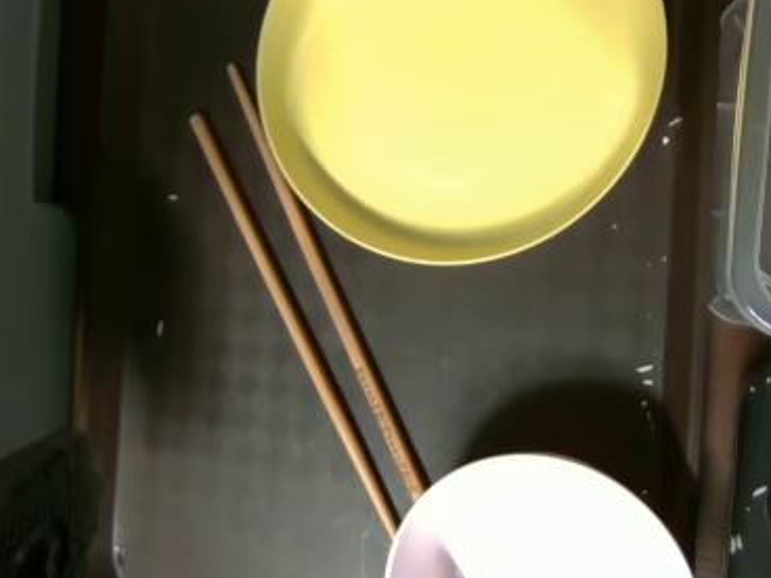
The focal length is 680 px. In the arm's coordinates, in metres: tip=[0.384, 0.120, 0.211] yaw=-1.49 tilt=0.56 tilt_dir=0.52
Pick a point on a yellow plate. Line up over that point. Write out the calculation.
Yellow plate: at (461, 38)
Where the gripper would land: (552, 354)
Gap right in the image ≈ -0.039 m
Gap up in the image ≈ 0.146 m
Image right, in the arm's axes = (cos(yaw), sin(yaw)) = (cos(-1.49), sin(-1.49)) = (0.081, -0.997)
Image up, in the arm's axes = (-sin(yaw), cos(yaw)) = (0.997, 0.081)
Move = gap right × image right + gap up × image up = -0.039 × (0.081, -0.997) + 0.146 × (0.997, 0.081) = (0.142, 0.051) m
Target = tip + move = (0.384, 0.120) + (0.142, 0.051) = (0.526, 0.171) m
Distance to move = √(0.142² + 0.051²) = 0.151 m
Lined up before moving (within 0.02 m)? 0.151 ≥ 0.02, so no
